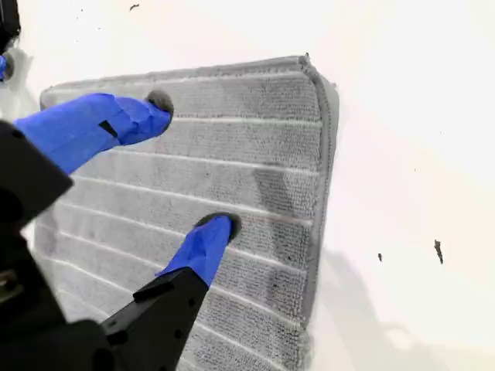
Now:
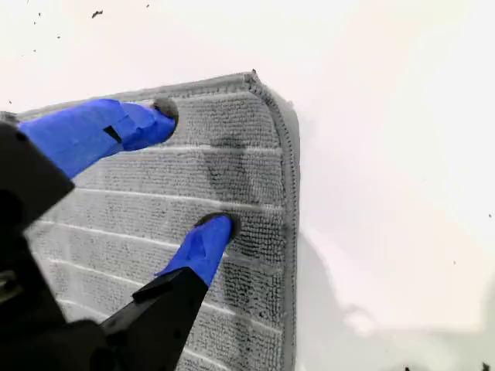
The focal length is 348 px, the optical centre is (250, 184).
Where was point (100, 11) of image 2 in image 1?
[137, 5]
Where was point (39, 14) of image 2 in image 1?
[79, 8]
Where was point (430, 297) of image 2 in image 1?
[398, 200]
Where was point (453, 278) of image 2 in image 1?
[415, 183]
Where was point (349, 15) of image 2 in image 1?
out of view
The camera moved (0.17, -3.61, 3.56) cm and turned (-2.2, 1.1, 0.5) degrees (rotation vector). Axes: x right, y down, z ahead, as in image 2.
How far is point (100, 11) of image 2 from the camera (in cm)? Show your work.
Match in image 1: (137, 5)
Lens distortion: small
Corrected for the turn = (137, 5) rotated by (2.2, -1.1, -0.5) degrees = (125, -12)
Disparity in x = 125 - 100 = 25 px
Pixels from centre = 125 - 250 = -125 px
Depth = (focal length × move right - pixels from centre × move ahead) / disparity = (348 × 0.17 - (-125) × 3.56) / 25 = (59.16 - (-445)) / 25 = 504.16 / 25 = 20.2 cm
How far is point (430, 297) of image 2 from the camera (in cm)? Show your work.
Match in image 1: (398, 200)
Lens distortion: small
Corrected for the turn = (398, 200) rotated by (2.2, -1.1, -0.5) degrees = (390, 185)
Disparity in y = 185 - 297 = -112 px
Pixels from centre = 185 - 184 = 1 px
Depth = (focal length × move down - pixels from centre × move ahead) / disparity = (348 × (-3.61) - 1 × 3.56) / (-112) = (-1256.28 - 3.56) / (-112) = -1259.84 / (-112) = 11.2 cm
